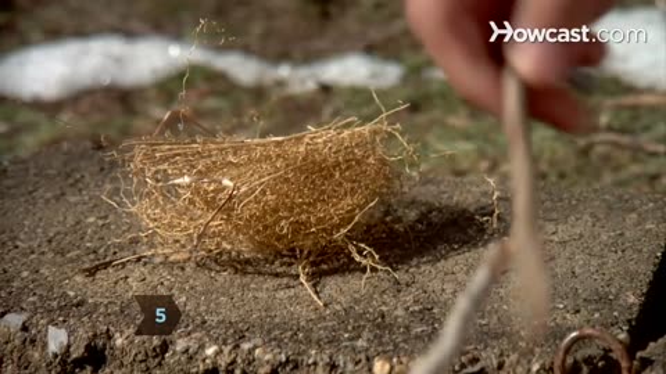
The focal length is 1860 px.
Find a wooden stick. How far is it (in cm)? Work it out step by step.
Location: (525, 204)
Opposite edges: (508, 68), (536, 331)
Apparent size = √((536 − 508)² + (331 − 68)²) = 264 px
Real size ≈ 8.5 cm
Distance from the camera = focal length × real size / apparent size = 1860 × 8.5 / 264 = 59.9 cm
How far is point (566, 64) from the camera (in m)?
0.584
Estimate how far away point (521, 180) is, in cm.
60.3
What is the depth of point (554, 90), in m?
0.589
